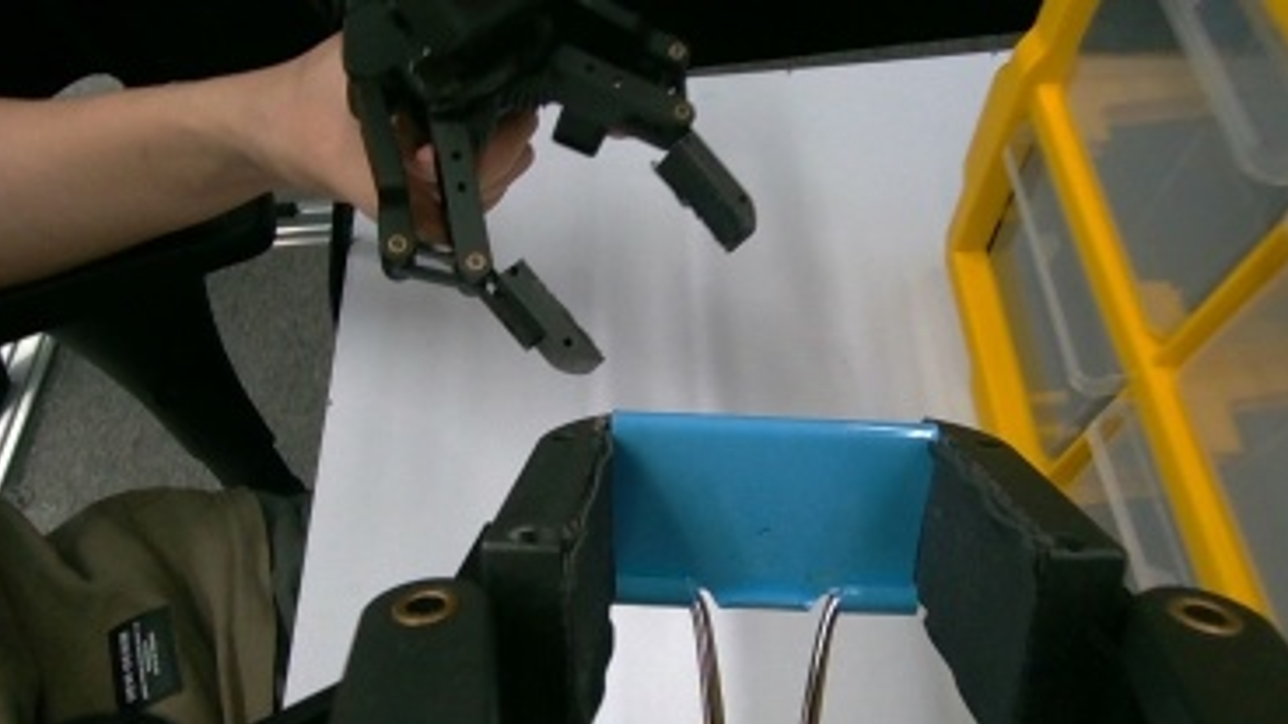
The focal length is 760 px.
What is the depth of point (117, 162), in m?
0.302
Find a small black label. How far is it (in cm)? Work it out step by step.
Location: (145, 652)
Opposite edges: (114, 663), (176, 653)
Apparent span = √((176 - 114)² + (663 - 653)²) = 63 px
Real span ≈ 2.9 cm
Depth = focal length × real span / apparent span = 760 × 2.9 / 63 = 35.0 cm
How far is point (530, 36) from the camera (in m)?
0.241
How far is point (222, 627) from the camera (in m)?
0.391
